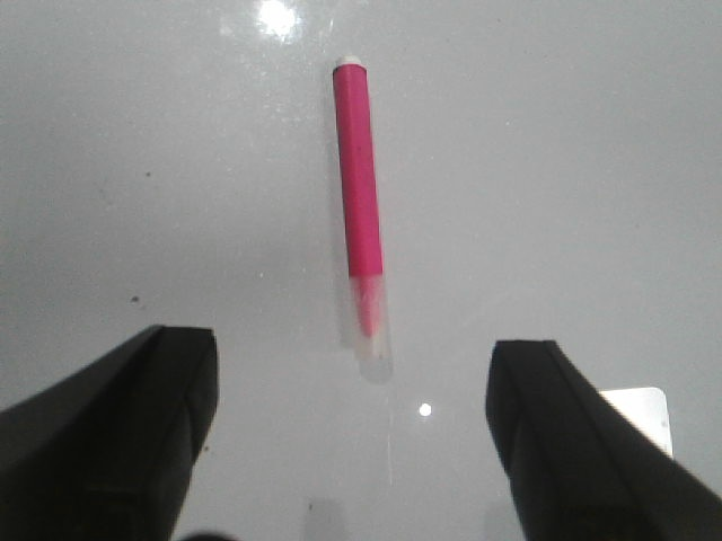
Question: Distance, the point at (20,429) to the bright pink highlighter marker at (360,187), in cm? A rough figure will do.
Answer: 18 cm

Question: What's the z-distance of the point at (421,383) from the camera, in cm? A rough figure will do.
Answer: 25 cm

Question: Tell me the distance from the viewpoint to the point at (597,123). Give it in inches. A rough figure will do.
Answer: 10 in

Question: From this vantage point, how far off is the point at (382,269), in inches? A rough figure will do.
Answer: 10 in

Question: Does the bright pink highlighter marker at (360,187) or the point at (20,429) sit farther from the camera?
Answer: the bright pink highlighter marker at (360,187)

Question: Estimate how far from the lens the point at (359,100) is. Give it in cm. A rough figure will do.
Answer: 25 cm

